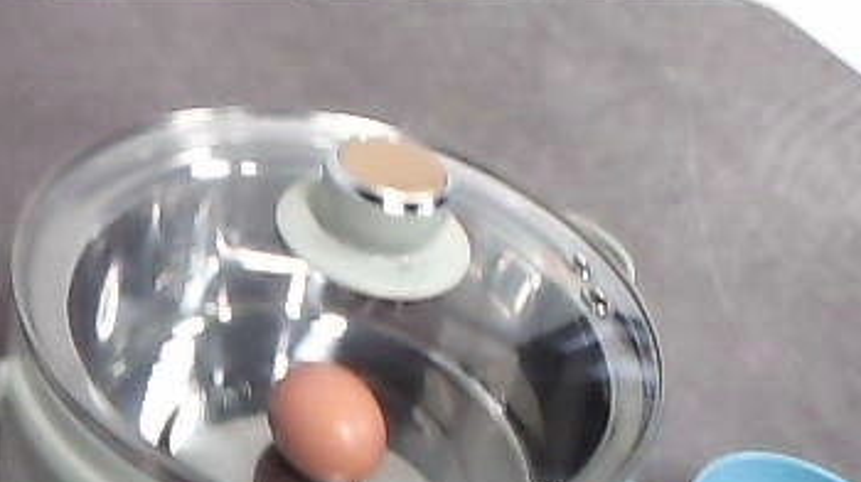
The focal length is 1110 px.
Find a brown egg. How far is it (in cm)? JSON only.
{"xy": [328, 424], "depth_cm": 44.0}
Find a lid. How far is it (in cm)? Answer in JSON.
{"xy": [212, 252], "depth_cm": 46.0}
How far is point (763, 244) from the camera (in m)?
0.81
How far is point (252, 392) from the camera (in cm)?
49.4
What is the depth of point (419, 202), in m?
0.36
